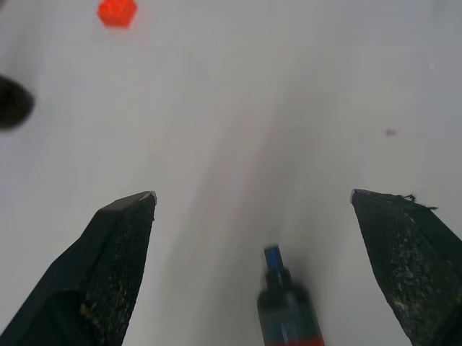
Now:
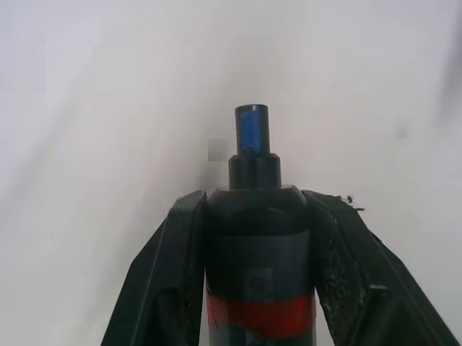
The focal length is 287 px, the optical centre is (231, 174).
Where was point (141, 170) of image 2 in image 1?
[206, 181]
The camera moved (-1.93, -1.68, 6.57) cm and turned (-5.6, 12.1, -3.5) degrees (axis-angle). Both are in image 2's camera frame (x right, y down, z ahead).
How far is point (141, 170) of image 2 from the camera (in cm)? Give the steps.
In image 1: (206, 181)
Lens distortion: small
Without the rotation = (206, 181) rotated by (5.6, -12.1, 3.5) degrees = (143, 149)
Parallax in y = 149 - 170 = -21 px
Pixels from centre = 149 - 174 = -25 px
Depth = (focal length · move down - pixels from centre · move ahead) / parallax = (287 · (-1.68) - (-25) · 6.57) / (-21) = (-482.16 - (-164.25)) / (-21) = -317.91 / (-21) = 15.1 cm
